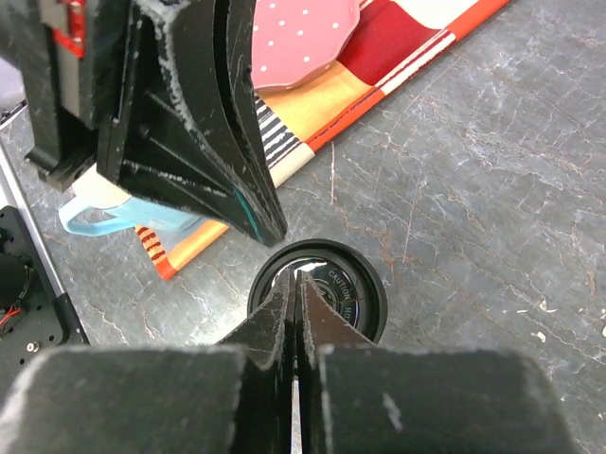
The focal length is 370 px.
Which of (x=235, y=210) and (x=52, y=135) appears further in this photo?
(x=235, y=210)

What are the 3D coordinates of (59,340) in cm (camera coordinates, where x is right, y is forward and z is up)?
(-25.5, 38.6, -11.9)

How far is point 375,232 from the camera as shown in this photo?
13.82 inches

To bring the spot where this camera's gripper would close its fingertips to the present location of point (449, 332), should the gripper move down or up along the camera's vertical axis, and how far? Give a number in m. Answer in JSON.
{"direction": "down", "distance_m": 0.068}

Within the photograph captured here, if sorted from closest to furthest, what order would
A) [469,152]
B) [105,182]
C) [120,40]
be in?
[120,40], [105,182], [469,152]

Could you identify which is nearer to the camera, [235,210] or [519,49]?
[235,210]

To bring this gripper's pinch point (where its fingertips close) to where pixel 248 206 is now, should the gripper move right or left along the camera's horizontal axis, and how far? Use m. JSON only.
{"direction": "left", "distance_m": 0.021}

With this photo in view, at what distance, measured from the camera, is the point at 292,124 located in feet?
1.310

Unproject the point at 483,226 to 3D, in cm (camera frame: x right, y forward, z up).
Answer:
(16.3, 33.0, 0.1)

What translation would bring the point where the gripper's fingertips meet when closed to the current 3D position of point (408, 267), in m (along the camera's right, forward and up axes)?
(0.099, 0.186, -0.015)

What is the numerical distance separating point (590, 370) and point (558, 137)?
200 mm

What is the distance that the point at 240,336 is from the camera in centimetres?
8.4

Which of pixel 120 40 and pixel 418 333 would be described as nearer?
pixel 120 40

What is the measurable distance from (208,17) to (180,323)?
0.326 metres

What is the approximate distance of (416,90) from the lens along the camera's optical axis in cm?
38.1

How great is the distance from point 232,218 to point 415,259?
0.211 metres

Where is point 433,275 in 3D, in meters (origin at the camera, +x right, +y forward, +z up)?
(0.117, 0.328, -0.043)

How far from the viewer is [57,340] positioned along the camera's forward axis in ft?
1.269

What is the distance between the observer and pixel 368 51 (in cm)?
40.2

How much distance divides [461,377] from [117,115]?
0.129 m

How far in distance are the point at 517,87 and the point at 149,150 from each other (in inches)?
14.05

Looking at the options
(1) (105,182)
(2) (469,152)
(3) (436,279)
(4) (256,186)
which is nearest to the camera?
(4) (256,186)

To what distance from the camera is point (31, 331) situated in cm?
39.6

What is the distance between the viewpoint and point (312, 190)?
1.236ft

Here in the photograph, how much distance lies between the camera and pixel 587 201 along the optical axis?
0.315m

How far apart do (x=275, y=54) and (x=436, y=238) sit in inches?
10.69

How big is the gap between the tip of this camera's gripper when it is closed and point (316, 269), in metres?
0.077
